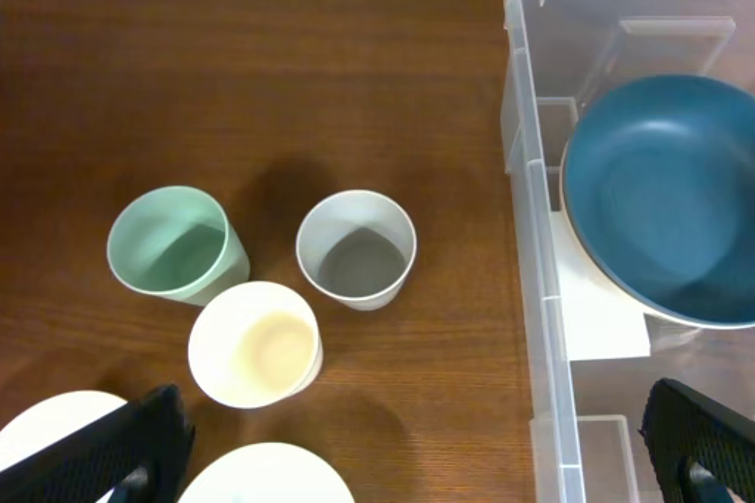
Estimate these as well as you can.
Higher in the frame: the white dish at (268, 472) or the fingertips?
the fingertips
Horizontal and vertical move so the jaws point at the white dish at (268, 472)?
left by 10.4 centimetres; down by 21.2 centimetres
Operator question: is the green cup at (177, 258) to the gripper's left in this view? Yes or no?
yes
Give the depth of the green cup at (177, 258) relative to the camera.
37.3 centimetres
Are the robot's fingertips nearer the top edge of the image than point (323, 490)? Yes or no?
yes
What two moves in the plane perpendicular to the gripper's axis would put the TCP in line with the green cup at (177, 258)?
left by 19.2 centimetres; down by 10.5 centimetres
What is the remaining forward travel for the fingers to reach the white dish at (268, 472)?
14.9 centimetres
